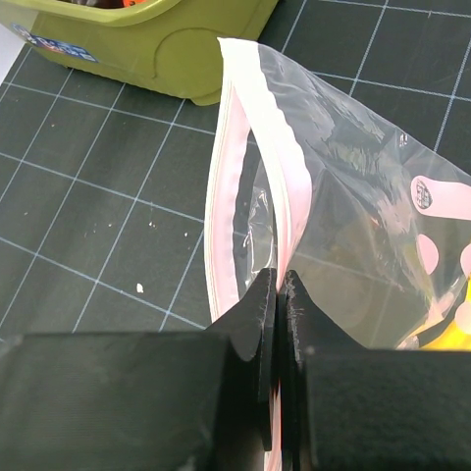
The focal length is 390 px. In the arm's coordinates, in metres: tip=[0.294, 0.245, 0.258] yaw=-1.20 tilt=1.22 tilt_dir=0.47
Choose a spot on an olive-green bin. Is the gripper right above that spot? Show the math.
Olive-green bin: pixel (153, 44)
Where the gripper would land: (344, 334)
Error right in the image: about -0.156 m
Error up in the image: about 0.258 m
Image right, in the arm's axes = (cos(yaw), sin(yaw)) = (cos(-1.20), sin(-1.20)) = (0.362, -0.932)
Image up, in the arm's axes = (-sin(yaw), cos(yaw)) = (0.932, 0.362)
Move = error right * image right + error up * image up = -0.156 * (0.362, -0.932) + 0.258 * (0.932, 0.362) = (0.184, 0.239) m
New position = tip + move = (0.294, 0.245) + (0.184, 0.239) = (0.478, 0.484) m
Length of the move = sqrt(0.184^2 + 0.239^2) = 0.302 m
Lined up (within 0.02 m)? 0.302 >= 0.02, so no
